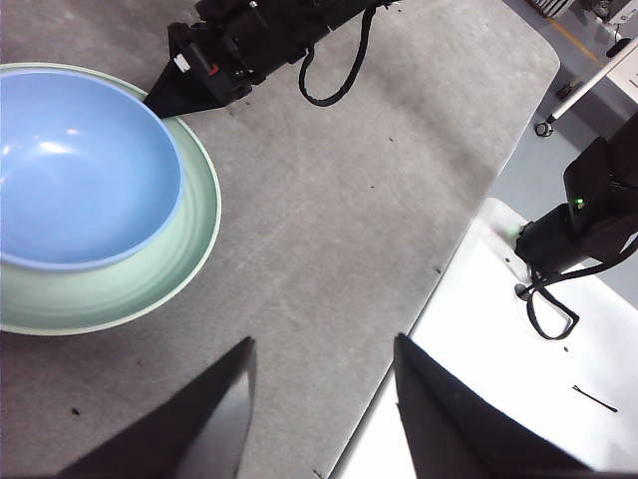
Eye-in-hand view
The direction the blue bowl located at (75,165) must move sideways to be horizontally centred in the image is right.
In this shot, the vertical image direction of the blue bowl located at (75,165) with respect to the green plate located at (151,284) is up.
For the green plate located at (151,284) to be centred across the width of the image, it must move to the right.
